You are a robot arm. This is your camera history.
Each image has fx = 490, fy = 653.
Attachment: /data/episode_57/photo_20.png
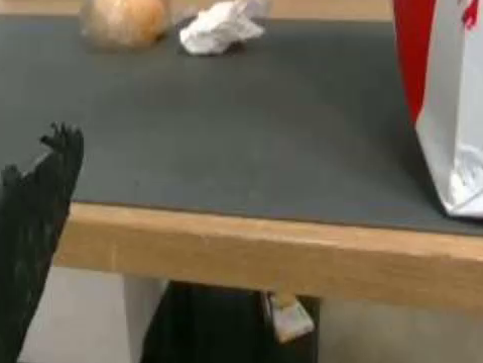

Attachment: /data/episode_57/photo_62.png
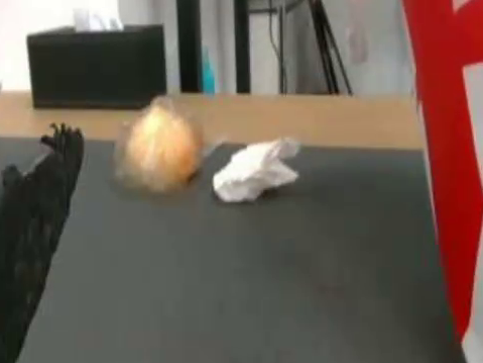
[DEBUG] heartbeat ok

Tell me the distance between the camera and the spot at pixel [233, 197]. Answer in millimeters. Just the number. 468
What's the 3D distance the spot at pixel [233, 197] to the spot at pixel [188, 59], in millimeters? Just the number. 606
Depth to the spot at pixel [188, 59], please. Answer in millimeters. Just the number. 1030
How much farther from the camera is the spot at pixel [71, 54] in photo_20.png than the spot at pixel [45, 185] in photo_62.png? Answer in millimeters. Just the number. 376
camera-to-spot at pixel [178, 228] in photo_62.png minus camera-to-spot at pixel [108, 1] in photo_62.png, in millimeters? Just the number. -460
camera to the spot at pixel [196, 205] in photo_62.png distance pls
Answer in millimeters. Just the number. 473
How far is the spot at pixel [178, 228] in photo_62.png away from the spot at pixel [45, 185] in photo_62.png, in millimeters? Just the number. 326
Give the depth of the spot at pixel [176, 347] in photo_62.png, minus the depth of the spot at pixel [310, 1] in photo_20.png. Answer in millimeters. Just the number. -406
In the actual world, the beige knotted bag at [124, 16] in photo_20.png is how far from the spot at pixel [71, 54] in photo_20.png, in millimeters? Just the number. 59
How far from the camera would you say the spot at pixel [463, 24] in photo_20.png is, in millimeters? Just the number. 215
